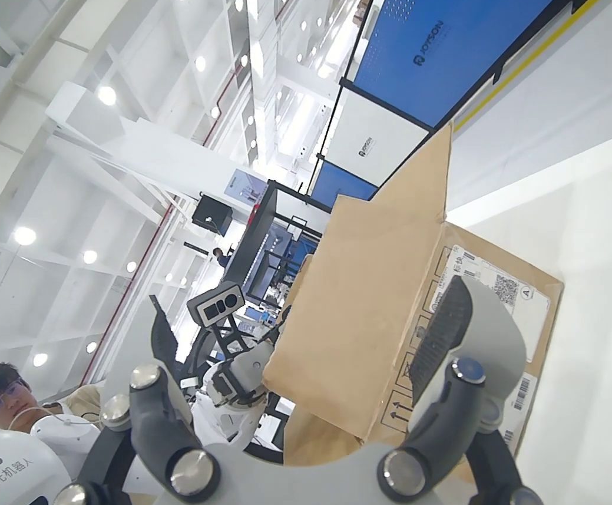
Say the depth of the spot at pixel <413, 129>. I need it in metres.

2.953 m

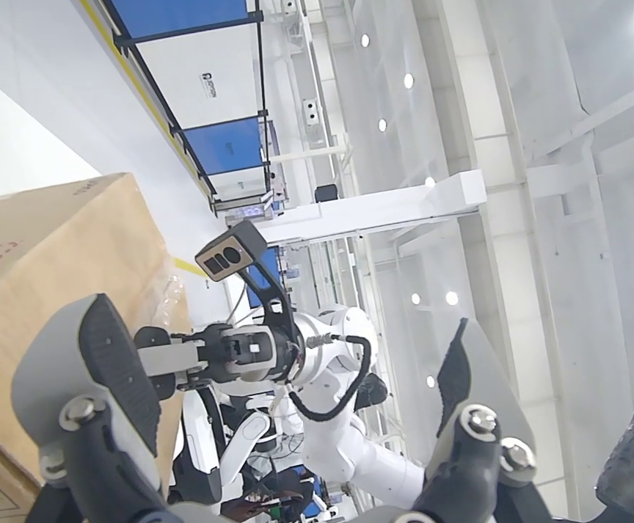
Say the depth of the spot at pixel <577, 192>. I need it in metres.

5.656 m

